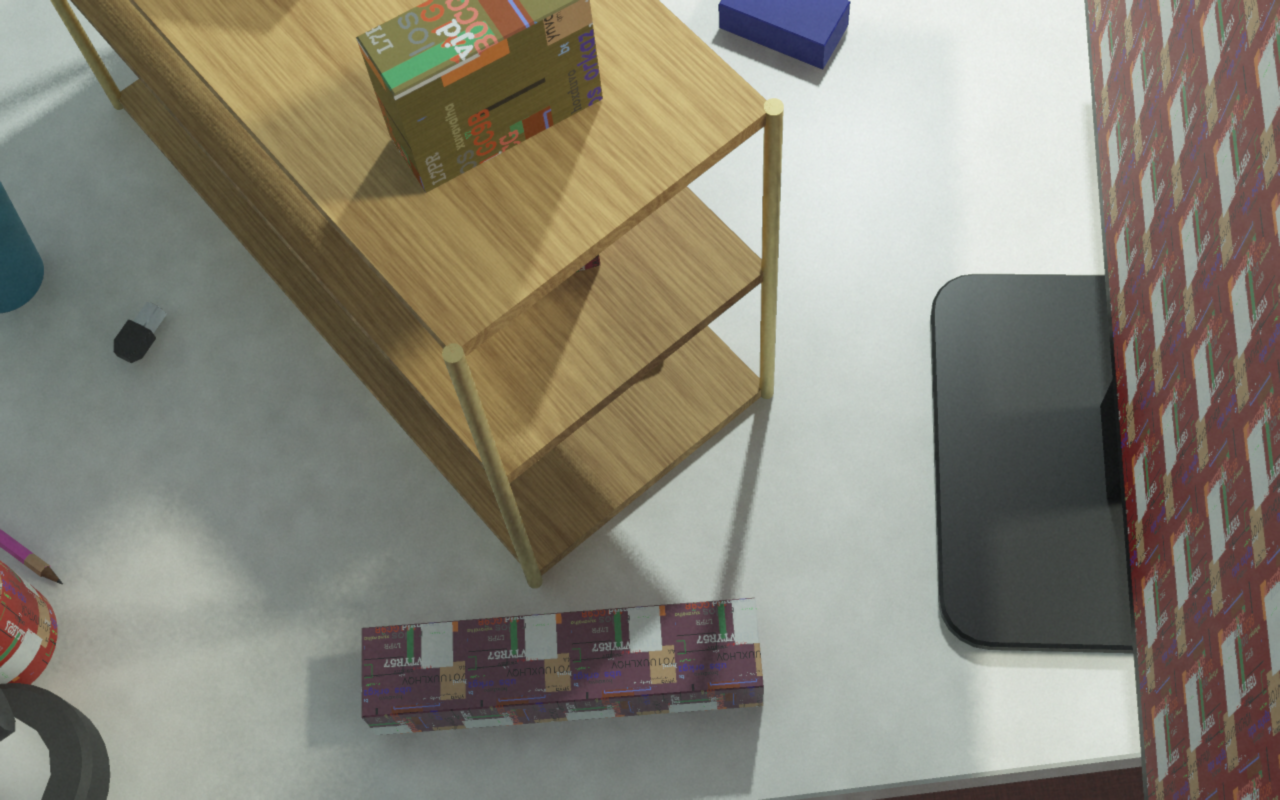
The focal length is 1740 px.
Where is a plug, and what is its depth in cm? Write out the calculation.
Location: (138, 333)
Opposite edges: (121, 358), (157, 306)
Span in the image = √((157 − 121)² + (358 − 306)²) = 63 px
Actual span ≈ 3.7 cm
Distance = focal length × actual span / span in the image = 1740 × 3.7 / 63 = 102.2 cm
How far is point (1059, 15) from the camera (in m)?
1.071
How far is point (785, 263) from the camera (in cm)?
101.2
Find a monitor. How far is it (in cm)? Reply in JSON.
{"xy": [1171, 403], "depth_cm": 74.7}
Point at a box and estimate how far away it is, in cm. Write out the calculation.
Location: (479, 77)
Opposite edges: (384, 118), (590, 12)
Span in the image = √((590 − 384)² + (118 − 12)²) = 232 px
Actual span ≈ 9.1 cm
Distance = focal length × actual span / span in the image = 1740 × 9.1 / 232 = 68.2 cm
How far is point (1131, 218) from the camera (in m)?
0.834
